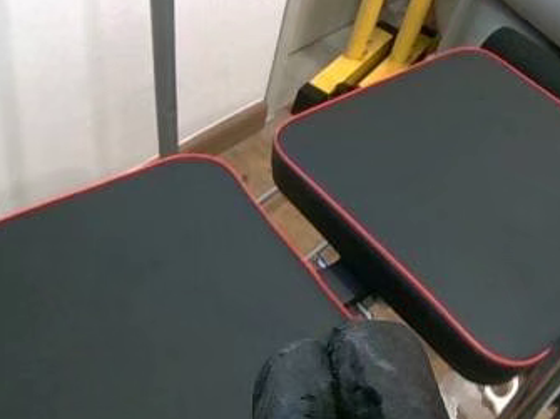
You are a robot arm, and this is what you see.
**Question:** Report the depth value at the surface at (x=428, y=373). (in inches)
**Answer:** I'd estimate 3.3 in.

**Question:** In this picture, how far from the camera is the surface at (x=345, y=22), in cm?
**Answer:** Around 139.3 cm.

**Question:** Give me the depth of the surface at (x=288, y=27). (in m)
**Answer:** The depth is 1.113 m.

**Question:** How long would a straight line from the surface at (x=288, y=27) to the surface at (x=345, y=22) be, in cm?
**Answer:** Best guess: 31.7 cm.

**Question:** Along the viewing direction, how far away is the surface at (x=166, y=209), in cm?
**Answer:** Roughly 46.8 cm.

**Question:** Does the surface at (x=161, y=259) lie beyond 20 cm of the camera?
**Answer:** yes

